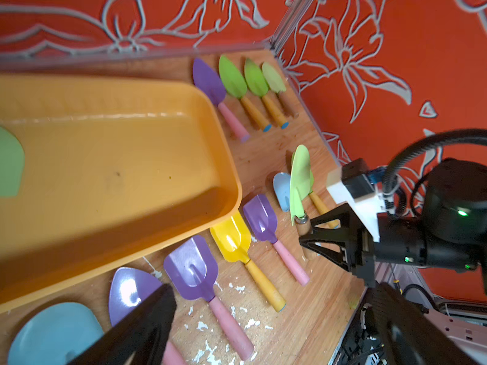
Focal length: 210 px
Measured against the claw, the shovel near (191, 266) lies left.
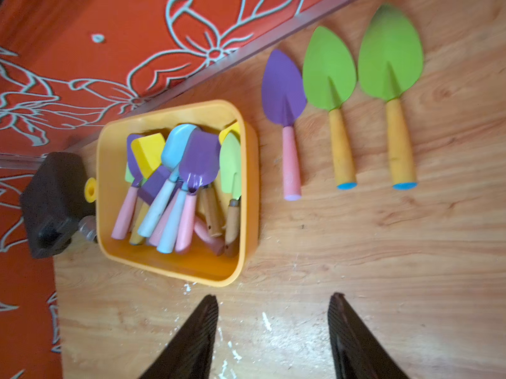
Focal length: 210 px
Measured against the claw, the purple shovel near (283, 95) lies right.
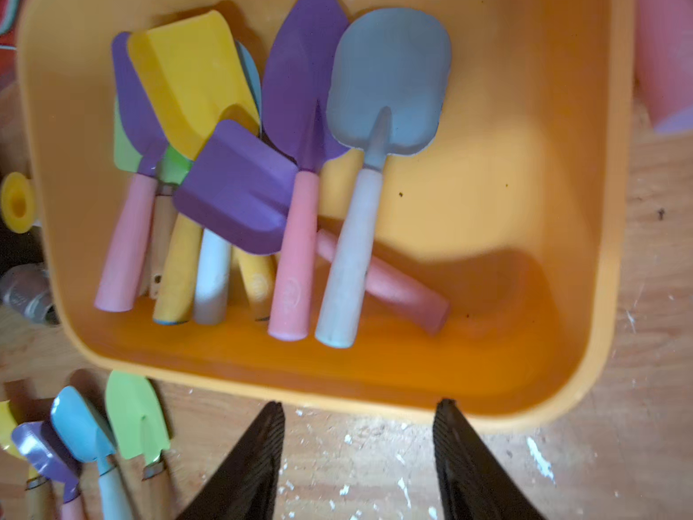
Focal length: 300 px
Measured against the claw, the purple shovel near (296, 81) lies left.
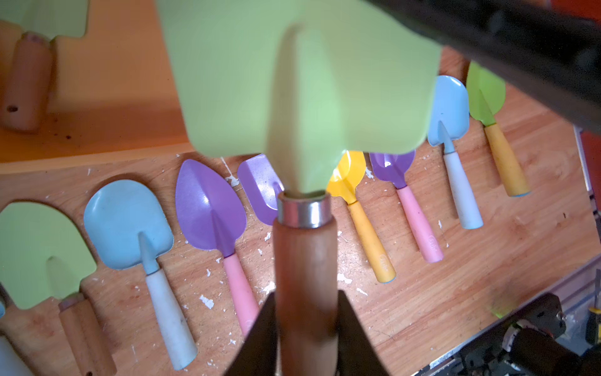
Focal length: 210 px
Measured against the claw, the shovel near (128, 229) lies left.
